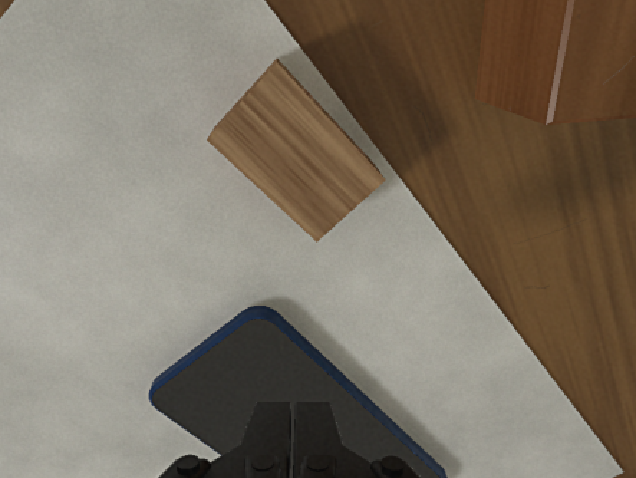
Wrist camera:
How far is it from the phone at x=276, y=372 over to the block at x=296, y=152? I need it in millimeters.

97 mm.

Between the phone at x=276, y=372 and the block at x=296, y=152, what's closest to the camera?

The block.

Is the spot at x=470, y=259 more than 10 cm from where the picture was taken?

Yes.

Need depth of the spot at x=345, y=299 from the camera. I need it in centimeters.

18.8 cm.

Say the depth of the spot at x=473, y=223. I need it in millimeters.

180 mm.

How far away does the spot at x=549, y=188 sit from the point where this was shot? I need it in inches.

7.0 in.

